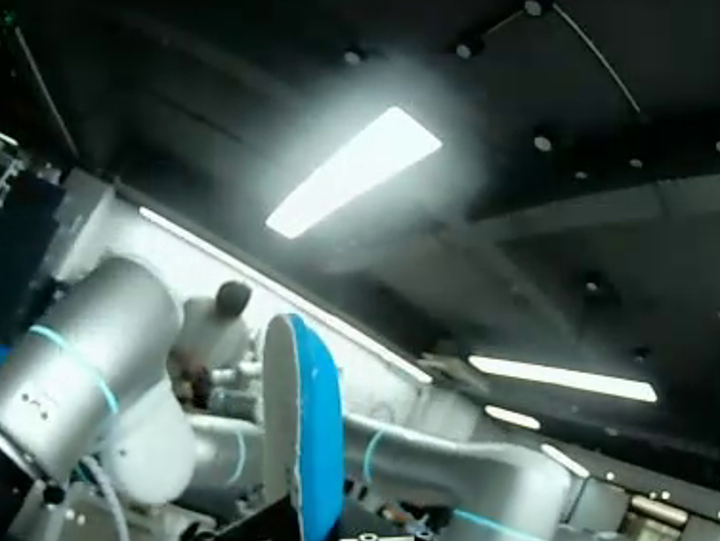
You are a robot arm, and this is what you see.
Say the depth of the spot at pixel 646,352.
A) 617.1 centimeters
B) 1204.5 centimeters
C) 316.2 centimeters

C) 316.2 centimeters

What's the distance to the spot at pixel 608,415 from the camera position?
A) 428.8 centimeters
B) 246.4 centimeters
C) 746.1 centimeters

A) 428.8 centimeters

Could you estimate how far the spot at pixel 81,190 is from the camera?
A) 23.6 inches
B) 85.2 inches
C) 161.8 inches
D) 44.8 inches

C) 161.8 inches

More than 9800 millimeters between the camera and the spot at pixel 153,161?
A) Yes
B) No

B) No

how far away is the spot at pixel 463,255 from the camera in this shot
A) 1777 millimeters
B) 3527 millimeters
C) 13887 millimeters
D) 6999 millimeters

B) 3527 millimeters

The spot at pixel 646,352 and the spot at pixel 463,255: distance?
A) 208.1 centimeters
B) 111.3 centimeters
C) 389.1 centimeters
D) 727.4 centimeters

A) 208.1 centimeters

